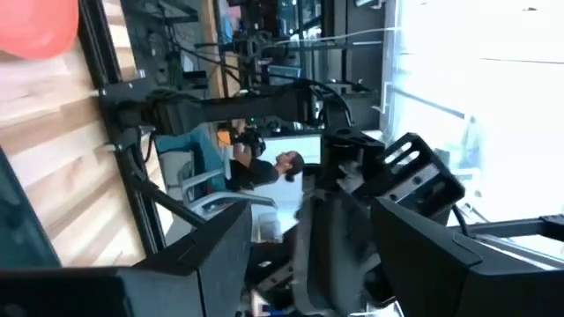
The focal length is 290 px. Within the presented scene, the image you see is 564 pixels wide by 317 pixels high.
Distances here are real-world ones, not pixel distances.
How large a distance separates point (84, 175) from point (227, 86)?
1.730 meters

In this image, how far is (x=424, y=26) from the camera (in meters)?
4.138

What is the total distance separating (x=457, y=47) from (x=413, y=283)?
4.331m

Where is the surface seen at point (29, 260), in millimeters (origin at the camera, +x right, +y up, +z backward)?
(-333, -129, -369)

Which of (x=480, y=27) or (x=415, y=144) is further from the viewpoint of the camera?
(x=480, y=27)

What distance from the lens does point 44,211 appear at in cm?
40.3

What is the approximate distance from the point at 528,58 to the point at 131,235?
3.595m

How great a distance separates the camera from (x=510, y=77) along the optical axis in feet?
9.526

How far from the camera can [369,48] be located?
193.04 inches

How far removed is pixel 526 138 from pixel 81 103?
139.81 inches

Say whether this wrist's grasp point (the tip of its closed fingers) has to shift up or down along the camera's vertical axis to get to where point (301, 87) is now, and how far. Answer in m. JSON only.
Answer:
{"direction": "up", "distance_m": 0.163}

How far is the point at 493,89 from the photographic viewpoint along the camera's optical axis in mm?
3095

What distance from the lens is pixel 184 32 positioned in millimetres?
2828

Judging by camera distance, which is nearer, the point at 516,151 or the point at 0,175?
the point at 0,175

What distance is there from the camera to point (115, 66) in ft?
1.926

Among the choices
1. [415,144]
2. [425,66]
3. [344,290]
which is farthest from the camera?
[425,66]

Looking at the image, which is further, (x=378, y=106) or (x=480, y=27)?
(x=378, y=106)

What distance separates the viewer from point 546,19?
2540mm

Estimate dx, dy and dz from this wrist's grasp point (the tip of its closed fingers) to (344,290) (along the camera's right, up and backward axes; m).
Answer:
(0.025, -0.056, -0.057)

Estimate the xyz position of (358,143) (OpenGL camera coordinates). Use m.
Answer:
(0.084, 0.021, -0.325)

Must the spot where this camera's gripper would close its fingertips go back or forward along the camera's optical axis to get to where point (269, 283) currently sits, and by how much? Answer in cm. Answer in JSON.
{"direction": "forward", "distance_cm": 13.6}

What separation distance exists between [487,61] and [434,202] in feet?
12.530

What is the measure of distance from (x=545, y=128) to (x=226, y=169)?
2.906 meters

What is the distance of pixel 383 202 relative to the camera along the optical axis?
0.099m

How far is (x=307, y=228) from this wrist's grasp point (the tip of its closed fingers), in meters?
0.101

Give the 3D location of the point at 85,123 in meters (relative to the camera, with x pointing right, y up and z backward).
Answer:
(-0.357, 0.068, -0.506)

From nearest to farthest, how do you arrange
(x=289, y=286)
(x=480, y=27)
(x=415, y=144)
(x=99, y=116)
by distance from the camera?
(x=415, y=144) → (x=289, y=286) → (x=99, y=116) → (x=480, y=27)
